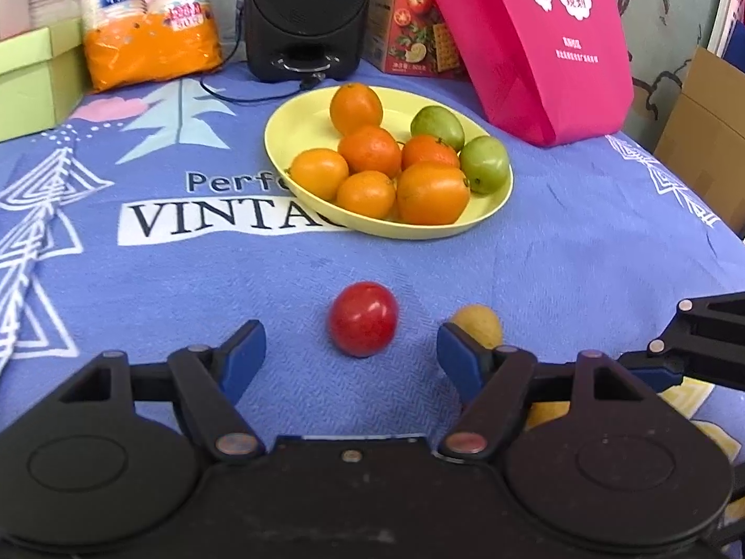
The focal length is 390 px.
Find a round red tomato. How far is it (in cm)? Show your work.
Pixel: (363, 318)
Opposite edges: (355, 357), (370, 281)
Span in pixels = √((370 - 355)² + (357 - 281)²) = 77 px
Physical span ≈ 3.2 cm
Depth = focal length × physical span / span in pixels = 390 × 3.2 / 77 = 16.2 cm
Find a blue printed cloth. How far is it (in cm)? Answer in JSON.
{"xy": [178, 308], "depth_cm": 16.5}
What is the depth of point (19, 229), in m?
0.18
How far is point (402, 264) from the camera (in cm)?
20.7
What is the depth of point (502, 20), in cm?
30.0
